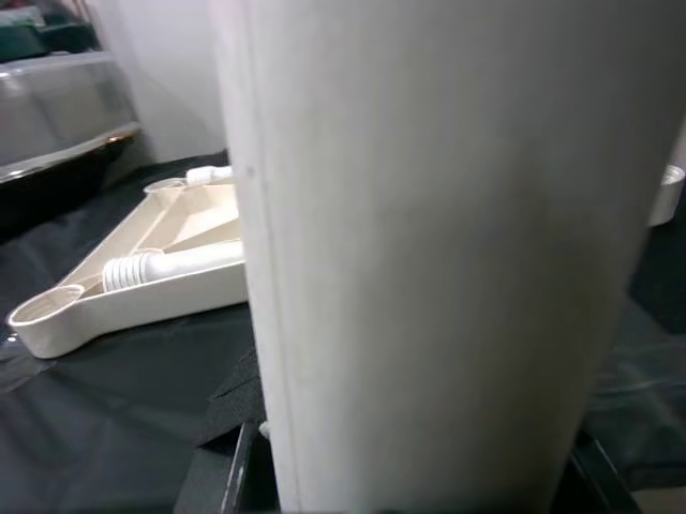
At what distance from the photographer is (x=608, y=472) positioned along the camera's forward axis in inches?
3.08

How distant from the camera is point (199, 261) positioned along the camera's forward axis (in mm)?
369

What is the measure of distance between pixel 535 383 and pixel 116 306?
0.361 m

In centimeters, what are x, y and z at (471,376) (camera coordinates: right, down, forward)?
(1.8, 1.7, 6.2)

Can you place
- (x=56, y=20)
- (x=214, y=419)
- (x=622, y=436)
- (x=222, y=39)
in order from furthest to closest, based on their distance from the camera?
(x=56, y=20) → (x=622, y=436) → (x=214, y=419) → (x=222, y=39)

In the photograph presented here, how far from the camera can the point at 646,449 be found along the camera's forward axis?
198 millimetres

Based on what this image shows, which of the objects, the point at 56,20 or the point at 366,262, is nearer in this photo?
the point at 366,262

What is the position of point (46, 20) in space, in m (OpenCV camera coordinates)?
(-0.561, -0.448, 0.819)

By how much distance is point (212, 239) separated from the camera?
1.392 feet

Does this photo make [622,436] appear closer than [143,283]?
Yes

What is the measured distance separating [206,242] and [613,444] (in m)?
0.352

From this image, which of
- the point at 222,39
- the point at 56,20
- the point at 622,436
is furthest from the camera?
the point at 56,20

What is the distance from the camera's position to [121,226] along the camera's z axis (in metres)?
0.478

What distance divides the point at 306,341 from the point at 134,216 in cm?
51.2

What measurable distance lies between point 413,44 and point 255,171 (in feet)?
0.080

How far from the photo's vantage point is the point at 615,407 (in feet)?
0.713

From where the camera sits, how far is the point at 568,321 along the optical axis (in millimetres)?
61

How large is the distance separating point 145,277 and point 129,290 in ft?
0.060

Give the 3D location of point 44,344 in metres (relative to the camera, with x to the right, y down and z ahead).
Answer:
(-0.233, 0.066, 0.337)

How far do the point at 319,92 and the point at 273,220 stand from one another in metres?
0.017

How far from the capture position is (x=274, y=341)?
0.065m

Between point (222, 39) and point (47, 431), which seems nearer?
point (222, 39)

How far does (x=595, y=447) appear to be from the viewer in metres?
0.083
